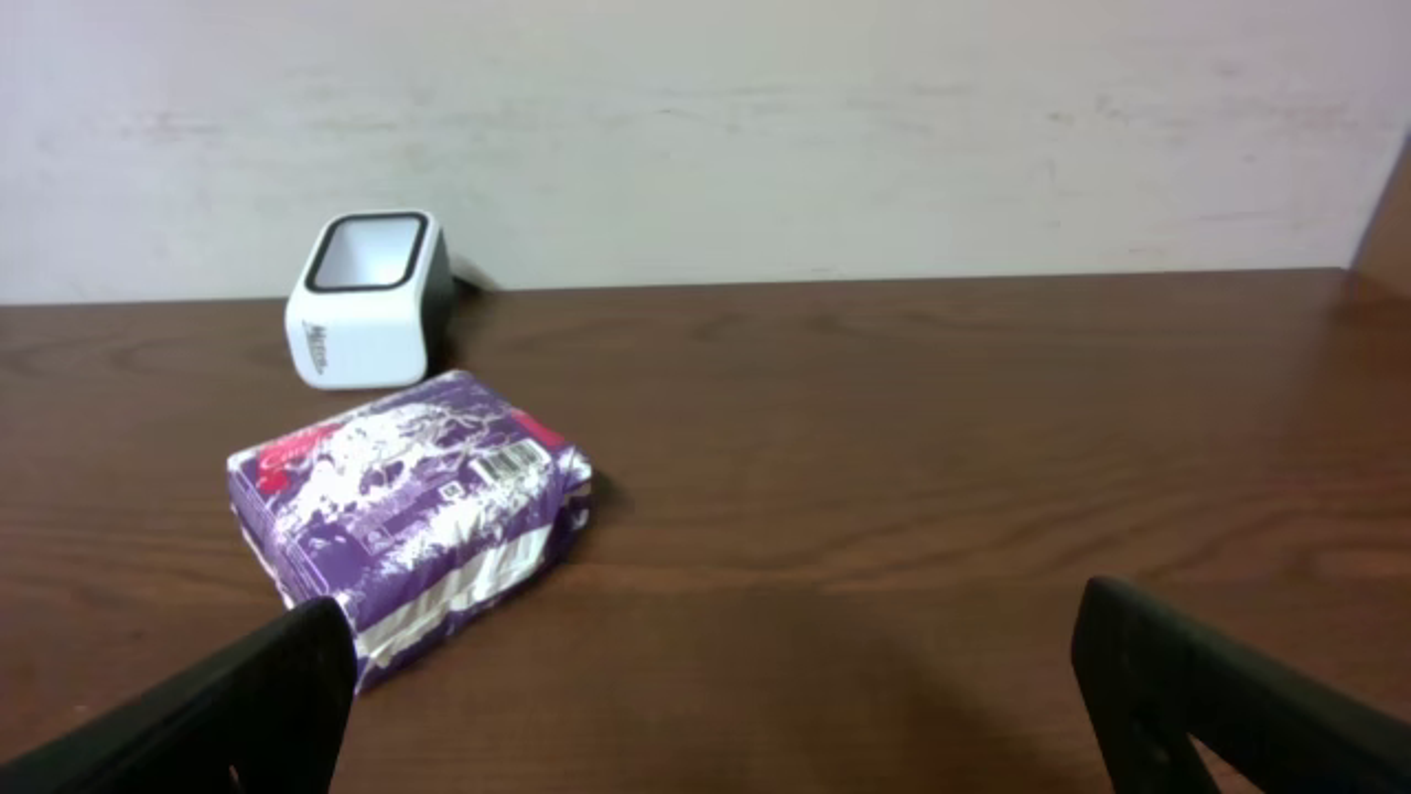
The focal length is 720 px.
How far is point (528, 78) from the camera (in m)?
0.53
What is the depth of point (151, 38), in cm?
51.3
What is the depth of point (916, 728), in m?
0.26
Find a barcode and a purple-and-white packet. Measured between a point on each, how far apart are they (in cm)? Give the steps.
Barcode: at (516, 459), depth ~ 30.8 cm
Purple-and-white packet: at (408, 506), depth ~ 28.1 cm
Gap across the image ~ 3.9 cm
Depth gap = 30.8 - 28.1 = 2.7 cm
Distance = sqrt(gap across the image**2 + depth gap**2) = sqrt(3.9**2 + 2.7**2) = 4.7 cm
